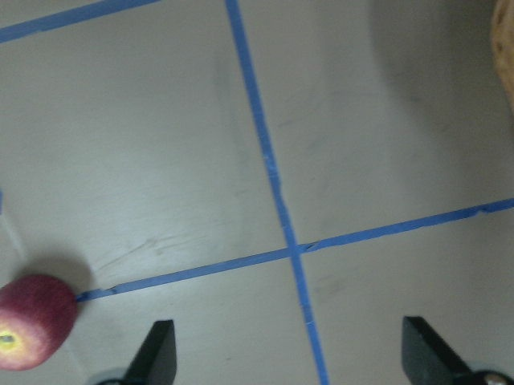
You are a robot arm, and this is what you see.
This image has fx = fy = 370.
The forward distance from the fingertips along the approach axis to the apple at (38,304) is 153 mm.
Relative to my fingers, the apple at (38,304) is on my left.
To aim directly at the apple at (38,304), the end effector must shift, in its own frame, down.
